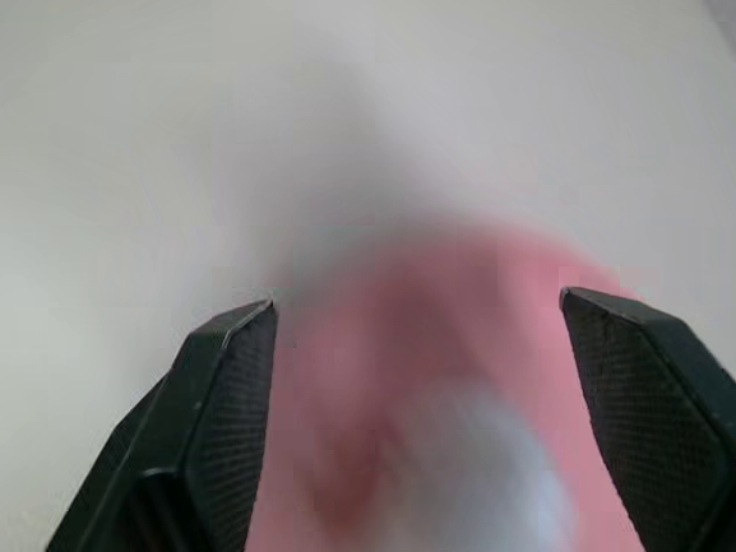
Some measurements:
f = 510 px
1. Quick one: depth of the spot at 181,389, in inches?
Roughly 2.6 inches
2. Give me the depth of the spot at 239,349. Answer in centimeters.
Roughly 7.6 centimeters
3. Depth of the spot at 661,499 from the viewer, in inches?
Roughly 2.6 inches
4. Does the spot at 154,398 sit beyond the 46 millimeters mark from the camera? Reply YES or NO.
YES
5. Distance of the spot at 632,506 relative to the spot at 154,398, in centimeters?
Roughly 7.0 centimeters
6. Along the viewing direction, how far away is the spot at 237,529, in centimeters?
Roughly 7.0 centimeters
